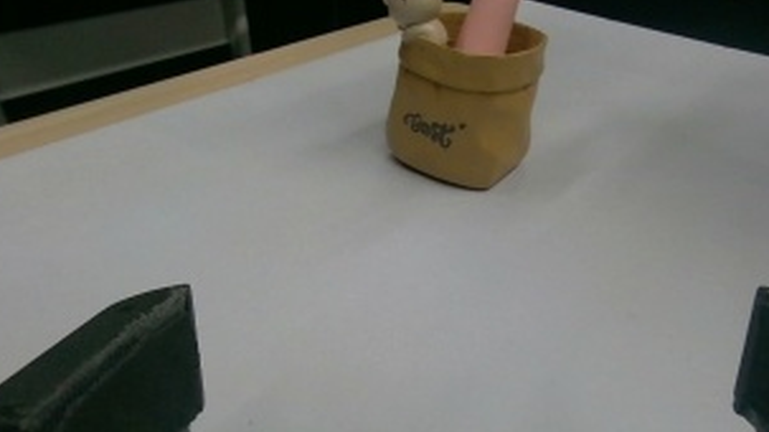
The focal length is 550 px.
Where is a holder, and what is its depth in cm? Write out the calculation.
Position in the image: (458, 123)
Endpoints: (397, 88), (530, 112)
Span in pixels = sqrt((530 - 397)^2 + (112 - 88)^2) = 135 px
Actual span ≈ 7.3 cm
Distance = focal length * actual span / span in pixels = 550 * 7.3 / 135 = 29.7 cm
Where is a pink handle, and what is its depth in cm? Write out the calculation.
Position in the image: (496, 1)
Endpoints: (474, 2), (513, 14)
Span in pixels = sqrt((513 - 474)^2 + (14 - 2)^2) = 41 px
Actual span ≈ 2.1 cm
Distance = focal length * actual span / span in pixels = 550 * 2.1 / 41 = 28.2 cm
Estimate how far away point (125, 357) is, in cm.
7.0
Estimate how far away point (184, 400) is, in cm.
8.3
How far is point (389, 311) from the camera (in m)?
0.237
